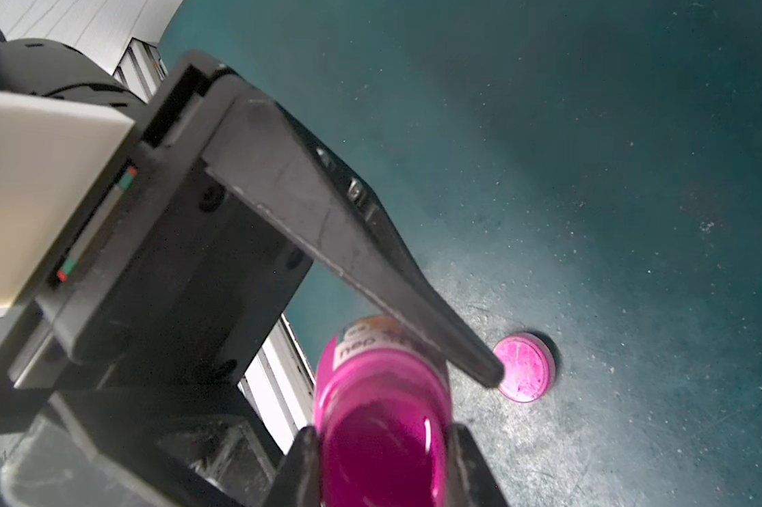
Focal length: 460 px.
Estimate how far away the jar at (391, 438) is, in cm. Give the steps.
True size ≈ 2.5 cm
Edge pixels: (319, 436), (446, 441)
Apparent size = √((446 - 319)² + (441 - 436)²) = 127 px
Depth = focal length · true size / apparent size = 460 · 2.5 / 127 = 9.1 cm
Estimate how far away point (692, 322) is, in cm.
22.0
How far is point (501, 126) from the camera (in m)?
0.29
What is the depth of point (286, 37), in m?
0.42
